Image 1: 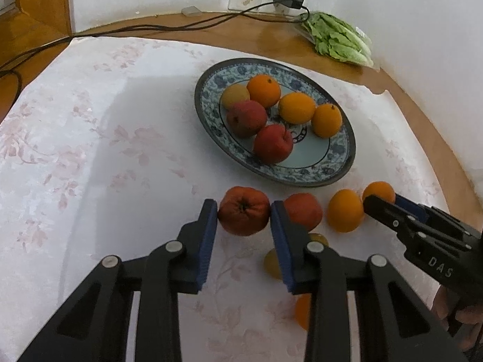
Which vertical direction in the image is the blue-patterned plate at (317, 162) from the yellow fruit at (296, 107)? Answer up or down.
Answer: down
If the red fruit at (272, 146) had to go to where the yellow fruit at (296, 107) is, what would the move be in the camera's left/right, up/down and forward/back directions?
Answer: right 1.1 inches, then up 1.5 inches, then forward 1.5 inches
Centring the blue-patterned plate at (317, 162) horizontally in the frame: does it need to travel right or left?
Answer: left
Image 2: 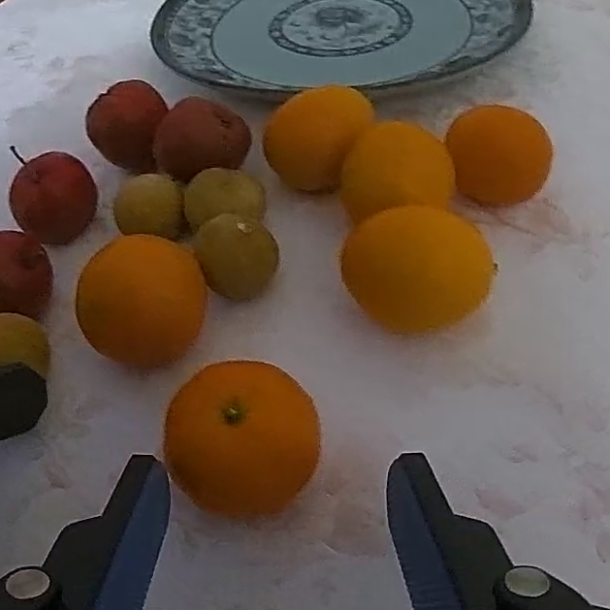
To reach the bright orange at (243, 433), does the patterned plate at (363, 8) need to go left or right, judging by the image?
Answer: left
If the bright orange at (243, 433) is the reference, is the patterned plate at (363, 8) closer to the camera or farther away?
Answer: farther
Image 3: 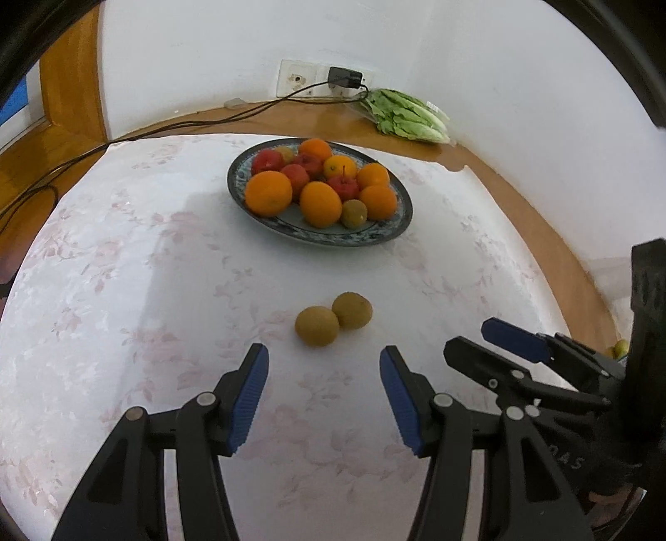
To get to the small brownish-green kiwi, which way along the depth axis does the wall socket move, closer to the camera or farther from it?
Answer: closer
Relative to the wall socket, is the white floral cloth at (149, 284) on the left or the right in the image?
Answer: left
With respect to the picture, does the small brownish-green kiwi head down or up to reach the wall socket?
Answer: up
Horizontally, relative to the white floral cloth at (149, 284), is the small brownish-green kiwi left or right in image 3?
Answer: right
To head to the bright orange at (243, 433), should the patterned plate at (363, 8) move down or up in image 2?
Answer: down
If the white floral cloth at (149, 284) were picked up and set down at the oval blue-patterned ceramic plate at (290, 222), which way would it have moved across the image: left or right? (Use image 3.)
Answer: right
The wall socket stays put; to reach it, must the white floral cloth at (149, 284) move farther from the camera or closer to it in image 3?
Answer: farther
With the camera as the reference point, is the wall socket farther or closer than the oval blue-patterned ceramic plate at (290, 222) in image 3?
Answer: farther
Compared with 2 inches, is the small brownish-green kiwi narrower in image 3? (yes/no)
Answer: yes
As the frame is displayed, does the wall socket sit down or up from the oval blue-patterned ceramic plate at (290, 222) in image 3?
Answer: up
